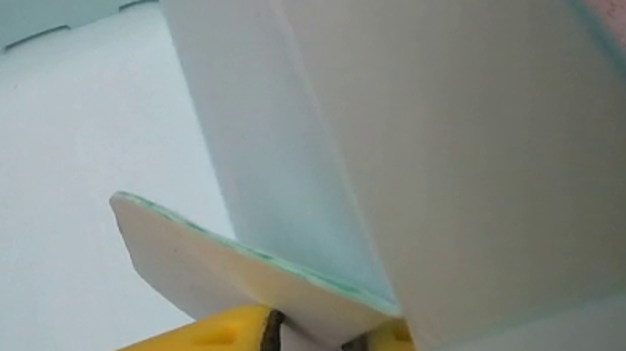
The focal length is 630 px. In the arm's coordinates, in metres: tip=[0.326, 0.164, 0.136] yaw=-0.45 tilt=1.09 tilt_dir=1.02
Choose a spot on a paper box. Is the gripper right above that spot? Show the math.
Paper box: at (365, 84)
Spot straight below the gripper: (310, 332)
Error right in the picture ≈ 0.001 m
Error up in the picture ≈ 0.019 m
Picture right, in the arm's axes = (cos(yaw), sin(yaw)) = (cos(-0.45), sin(-0.45)) = (0.900, -0.435)
Picture up, in the arm's axes = (-sin(yaw), cos(yaw)) = (0.435, 0.900)
Move = error right × picture right + error up × picture up = 0.001 × (0.900, -0.435) + 0.019 × (0.435, 0.900) = (0.009, 0.017) m
Target = tip + move = (0.326, 0.164) + (0.009, 0.017) = (0.335, 0.181) m
Distance to move = √(0.009² + 0.017²) = 0.019 m
Lined up (within 0.02 m)? 0.019 < 0.02, so yes
